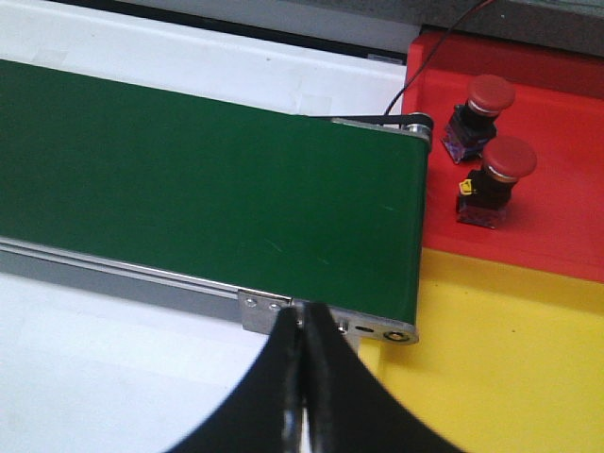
Going by the picture, should the red button at [492, 93] be shifted right or left to make it more off-centre?
Answer: Right
Suppose a toy car drives from the red tray at [552, 230] straight to the photo's left side. Does it have to cross the middle of the photo?
Answer: Yes
